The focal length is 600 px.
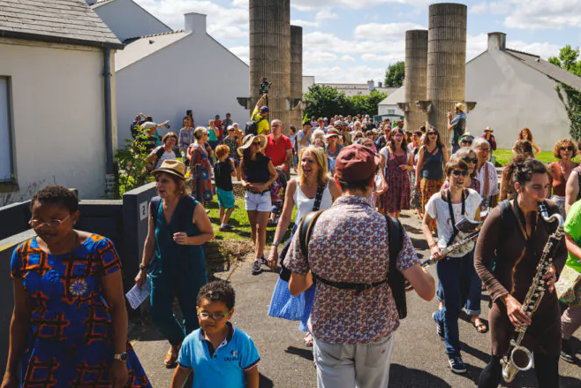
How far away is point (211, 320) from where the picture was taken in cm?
344

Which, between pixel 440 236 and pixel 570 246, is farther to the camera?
pixel 440 236

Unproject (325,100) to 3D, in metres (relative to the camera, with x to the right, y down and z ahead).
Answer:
(2.82, -7.31, 46.85)

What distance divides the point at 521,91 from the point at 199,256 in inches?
1345

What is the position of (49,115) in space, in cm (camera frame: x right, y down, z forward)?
(-431, -141, 1129)

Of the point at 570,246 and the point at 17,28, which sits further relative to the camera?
the point at 17,28

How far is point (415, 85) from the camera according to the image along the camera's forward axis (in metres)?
25.4

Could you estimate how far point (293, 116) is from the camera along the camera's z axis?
22329 mm

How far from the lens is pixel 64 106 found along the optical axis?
11.5 metres

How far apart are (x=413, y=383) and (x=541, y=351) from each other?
5.46 ft

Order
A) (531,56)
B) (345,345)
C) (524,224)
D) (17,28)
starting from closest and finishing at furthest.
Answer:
(345,345)
(524,224)
(17,28)
(531,56)

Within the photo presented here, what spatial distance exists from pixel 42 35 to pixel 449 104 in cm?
1443

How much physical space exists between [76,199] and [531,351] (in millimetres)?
3133

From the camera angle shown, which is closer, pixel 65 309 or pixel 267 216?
pixel 65 309

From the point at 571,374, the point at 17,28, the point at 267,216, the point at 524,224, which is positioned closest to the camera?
the point at 524,224

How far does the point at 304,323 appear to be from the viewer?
5667 mm

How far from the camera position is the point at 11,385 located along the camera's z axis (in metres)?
3.47

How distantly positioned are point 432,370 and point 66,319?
3.51 meters

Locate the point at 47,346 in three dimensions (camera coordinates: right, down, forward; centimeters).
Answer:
(-132, 84, 338)

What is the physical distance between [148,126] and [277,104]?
32.2 feet

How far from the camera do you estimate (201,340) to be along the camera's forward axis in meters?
3.56

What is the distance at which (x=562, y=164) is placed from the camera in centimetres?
790

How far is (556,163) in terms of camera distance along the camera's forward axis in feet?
26.1
